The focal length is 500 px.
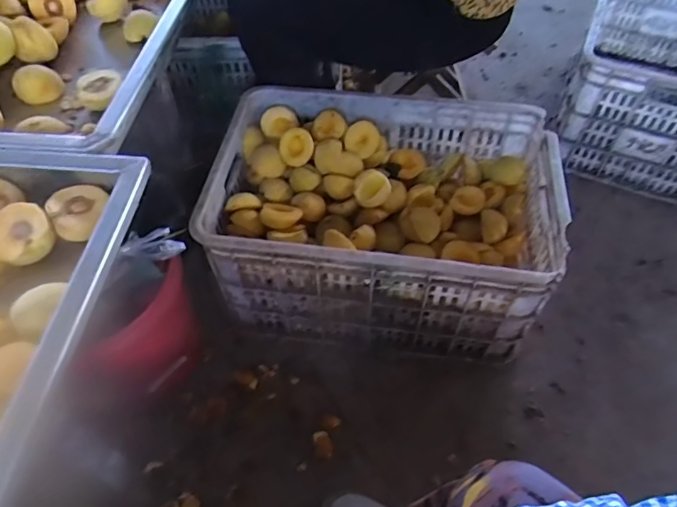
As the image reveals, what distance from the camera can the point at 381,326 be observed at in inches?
32.49

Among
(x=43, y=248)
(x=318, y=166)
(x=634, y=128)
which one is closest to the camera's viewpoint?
(x=43, y=248)

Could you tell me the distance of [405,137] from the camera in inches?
36.29

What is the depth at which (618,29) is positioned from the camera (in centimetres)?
133.2

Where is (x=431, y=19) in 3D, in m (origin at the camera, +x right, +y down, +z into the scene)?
(0.169, -0.425, 0.908)

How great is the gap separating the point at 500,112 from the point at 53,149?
66.6cm

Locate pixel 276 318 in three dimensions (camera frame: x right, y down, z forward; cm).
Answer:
(-10.9, 11.4, 88.2)

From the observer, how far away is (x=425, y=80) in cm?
116.1

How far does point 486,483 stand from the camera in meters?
0.364

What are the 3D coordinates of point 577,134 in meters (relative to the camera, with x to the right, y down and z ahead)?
(0.527, -0.264, 1.099)

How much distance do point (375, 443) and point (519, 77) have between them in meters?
1.016

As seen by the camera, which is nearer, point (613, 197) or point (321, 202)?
point (321, 202)

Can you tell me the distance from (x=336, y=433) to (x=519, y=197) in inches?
20.17

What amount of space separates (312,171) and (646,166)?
77.1 centimetres

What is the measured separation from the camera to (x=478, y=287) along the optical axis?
27.38 inches

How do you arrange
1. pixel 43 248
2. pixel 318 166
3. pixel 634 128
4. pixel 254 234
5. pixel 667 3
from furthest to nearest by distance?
pixel 667 3, pixel 634 128, pixel 318 166, pixel 254 234, pixel 43 248

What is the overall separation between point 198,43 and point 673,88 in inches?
35.46

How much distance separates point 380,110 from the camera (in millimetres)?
892

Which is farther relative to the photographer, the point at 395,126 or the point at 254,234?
the point at 395,126

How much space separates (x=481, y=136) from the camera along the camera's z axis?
2.924 ft

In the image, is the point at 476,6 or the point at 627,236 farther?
the point at 627,236

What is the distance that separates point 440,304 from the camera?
0.757 m

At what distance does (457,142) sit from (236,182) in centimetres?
40.9
